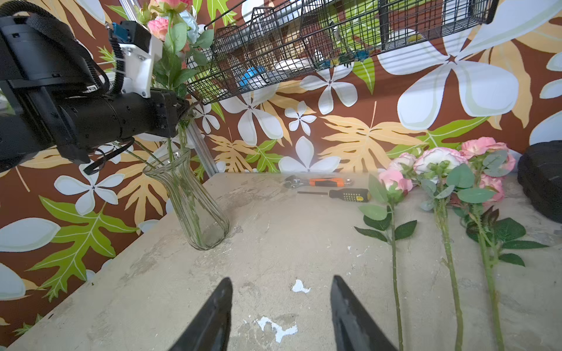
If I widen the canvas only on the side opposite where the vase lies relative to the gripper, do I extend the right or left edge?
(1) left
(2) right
2
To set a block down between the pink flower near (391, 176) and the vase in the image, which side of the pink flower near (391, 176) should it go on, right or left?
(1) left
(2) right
1
